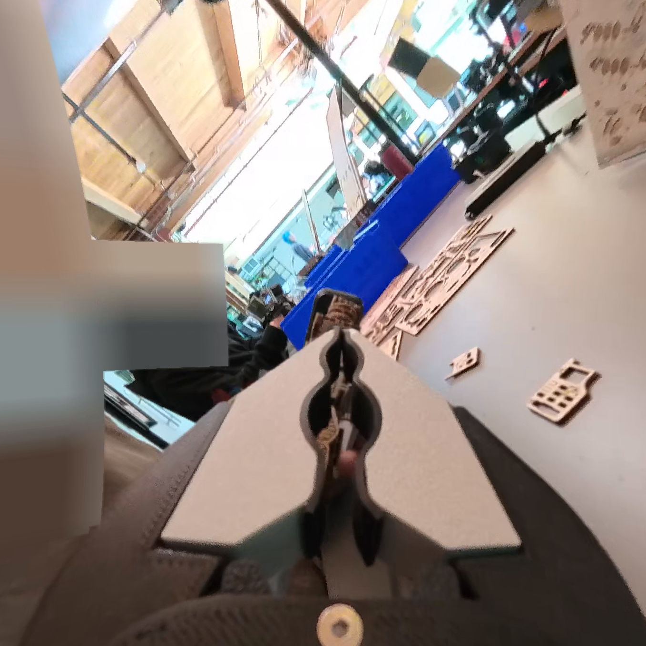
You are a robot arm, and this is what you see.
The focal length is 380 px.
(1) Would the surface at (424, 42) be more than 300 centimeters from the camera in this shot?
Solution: Yes.
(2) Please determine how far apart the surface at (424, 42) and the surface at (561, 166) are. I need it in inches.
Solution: 236.1 inches.
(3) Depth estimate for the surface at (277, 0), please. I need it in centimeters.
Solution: 174.2 centimeters.
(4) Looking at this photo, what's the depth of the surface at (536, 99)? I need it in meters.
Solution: 2.274 meters.
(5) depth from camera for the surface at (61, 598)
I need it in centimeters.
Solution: 5.4 centimeters.
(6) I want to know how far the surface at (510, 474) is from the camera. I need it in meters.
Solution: 0.072 meters.
